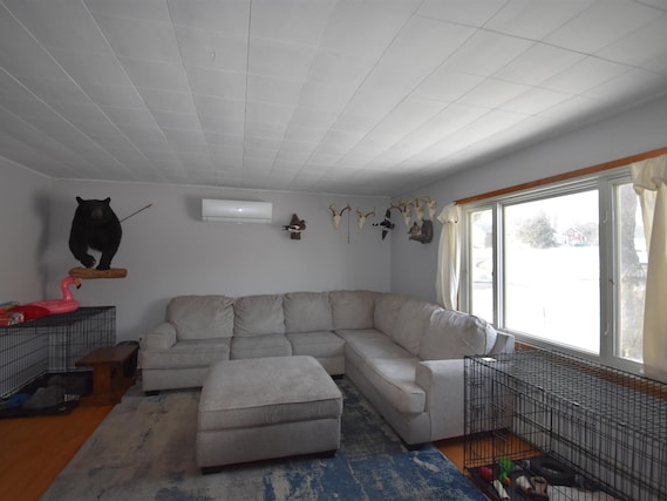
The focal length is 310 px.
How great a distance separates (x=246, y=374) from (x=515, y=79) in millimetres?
2509

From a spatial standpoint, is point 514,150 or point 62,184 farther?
point 62,184

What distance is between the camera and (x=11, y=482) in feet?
6.08

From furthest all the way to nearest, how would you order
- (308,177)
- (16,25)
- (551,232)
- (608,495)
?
(308,177), (551,232), (608,495), (16,25)

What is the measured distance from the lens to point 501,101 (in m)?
1.84

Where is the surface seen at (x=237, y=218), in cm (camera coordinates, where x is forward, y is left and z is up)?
(400, 124, 41)

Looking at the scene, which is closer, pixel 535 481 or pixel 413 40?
pixel 413 40

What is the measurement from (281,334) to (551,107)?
332 centimetres

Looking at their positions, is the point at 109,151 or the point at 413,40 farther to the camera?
the point at 109,151

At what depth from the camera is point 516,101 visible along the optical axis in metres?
1.84

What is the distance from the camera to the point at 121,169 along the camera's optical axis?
330 centimetres

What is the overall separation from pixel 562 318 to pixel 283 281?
311 centimetres

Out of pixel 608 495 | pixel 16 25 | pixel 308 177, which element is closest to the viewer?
pixel 16 25

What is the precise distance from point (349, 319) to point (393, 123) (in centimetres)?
263

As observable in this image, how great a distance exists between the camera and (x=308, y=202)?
4462 mm

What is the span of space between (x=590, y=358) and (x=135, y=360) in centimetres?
421

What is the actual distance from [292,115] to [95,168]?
2.55 meters

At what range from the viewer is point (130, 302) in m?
3.81

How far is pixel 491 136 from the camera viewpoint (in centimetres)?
236

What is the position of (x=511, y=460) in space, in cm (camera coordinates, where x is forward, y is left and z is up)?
(204, -114, -134)

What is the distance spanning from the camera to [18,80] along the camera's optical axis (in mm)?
1583

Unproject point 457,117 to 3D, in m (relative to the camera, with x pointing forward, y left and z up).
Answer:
(2.06, -0.80, 0.86)

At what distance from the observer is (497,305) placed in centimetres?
299
